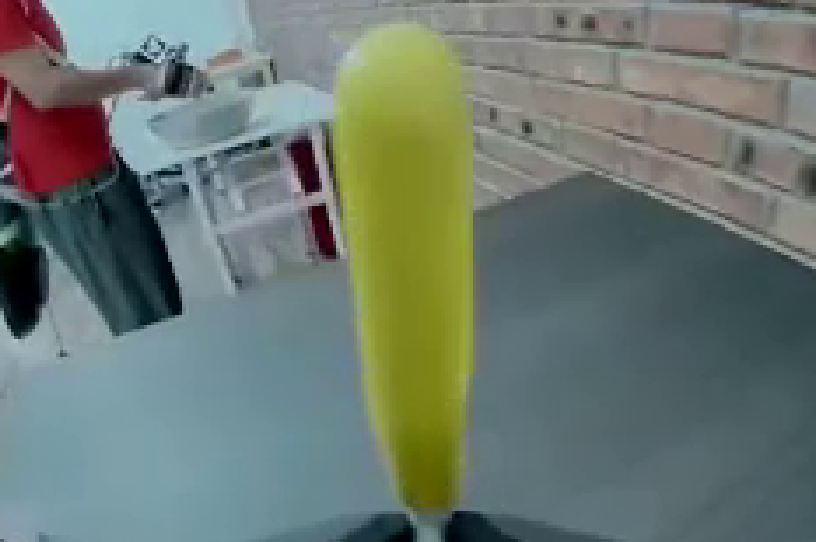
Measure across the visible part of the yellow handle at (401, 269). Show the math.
Actual span ≈ 1.8 cm
Edge pixels: (351, 269), (471, 269)
Apparent span = 471 - 351 = 120 px
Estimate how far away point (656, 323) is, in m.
0.44
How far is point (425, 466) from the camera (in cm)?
9.6
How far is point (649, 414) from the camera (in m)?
0.36
